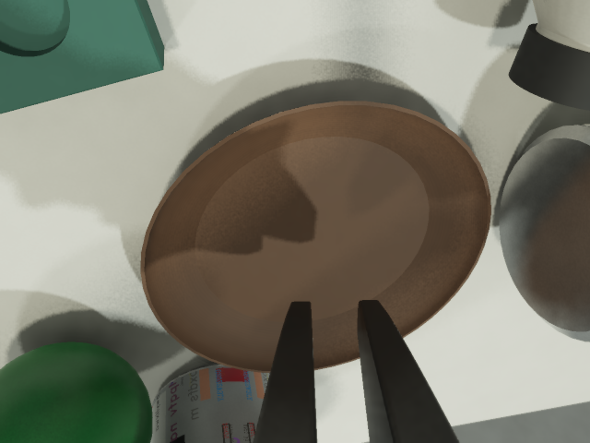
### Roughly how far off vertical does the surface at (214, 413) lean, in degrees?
0

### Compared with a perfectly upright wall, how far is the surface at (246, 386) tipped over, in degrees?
0

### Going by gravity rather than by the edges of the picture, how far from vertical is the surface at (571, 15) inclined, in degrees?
21

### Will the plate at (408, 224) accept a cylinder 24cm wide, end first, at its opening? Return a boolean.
false

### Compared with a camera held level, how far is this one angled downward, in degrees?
50

